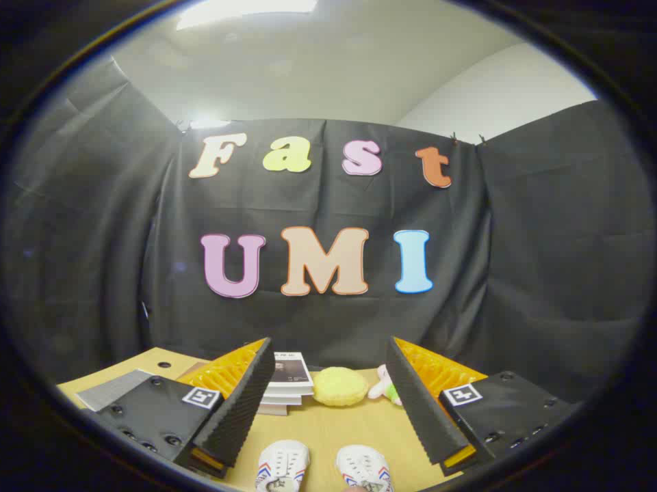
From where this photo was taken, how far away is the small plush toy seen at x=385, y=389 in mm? About 498mm.
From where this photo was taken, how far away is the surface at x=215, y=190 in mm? About 1056mm.
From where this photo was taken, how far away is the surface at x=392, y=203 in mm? About 1056mm.
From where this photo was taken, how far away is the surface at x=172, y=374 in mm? About 532mm.
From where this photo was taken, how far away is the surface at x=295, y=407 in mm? About 467mm.
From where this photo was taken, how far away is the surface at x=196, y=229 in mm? About 1006mm.
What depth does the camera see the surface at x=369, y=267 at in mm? About 992mm.
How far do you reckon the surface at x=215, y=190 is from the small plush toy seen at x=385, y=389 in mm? About 1243mm.
